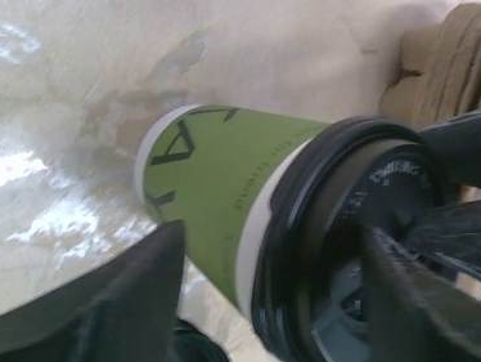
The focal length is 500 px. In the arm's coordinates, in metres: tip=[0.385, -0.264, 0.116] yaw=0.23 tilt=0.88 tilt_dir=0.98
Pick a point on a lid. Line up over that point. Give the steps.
Lid: pixel (323, 247)
Going straight down, the gripper lands at: (271, 231)
Gap right in the picture ≈ 0.002 m
Gap up in the picture ≈ 0.001 m
Picture right, in the arm's axes = (cos(yaw), sin(yaw)) = (cos(0.23), sin(0.23)) = (0.974, 0.228)
Picture up, in the arm's axes = (-sin(yaw), cos(yaw)) = (-0.228, 0.974)
Move = gap right × picture right + gap up × picture up = 0.002 × (0.974, 0.228) + 0.001 × (-0.228, 0.974) = (0.002, 0.001) m
Goal = tip + move = (0.385, -0.264) + (0.002, 0.001) = (0.387, -0.263) m
Distance to move = √(0.002² + 0.001²) = 0.002 m
Lined up to begin with (within 0.02 m)? 0.002 < 0.02, so yes
